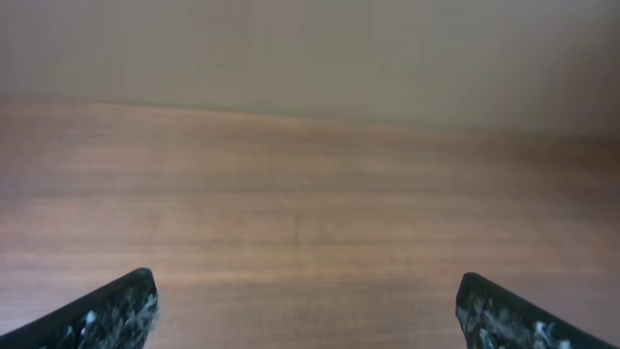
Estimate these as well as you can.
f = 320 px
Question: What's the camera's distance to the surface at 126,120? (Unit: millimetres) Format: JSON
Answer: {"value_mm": 540}

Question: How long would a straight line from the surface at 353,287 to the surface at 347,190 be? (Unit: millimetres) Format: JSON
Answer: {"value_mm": 170}

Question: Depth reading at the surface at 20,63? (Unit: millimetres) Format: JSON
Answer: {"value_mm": 519}

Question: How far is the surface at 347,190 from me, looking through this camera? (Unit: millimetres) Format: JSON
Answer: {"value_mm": 479}

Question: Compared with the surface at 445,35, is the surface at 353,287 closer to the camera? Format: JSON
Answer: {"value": true}

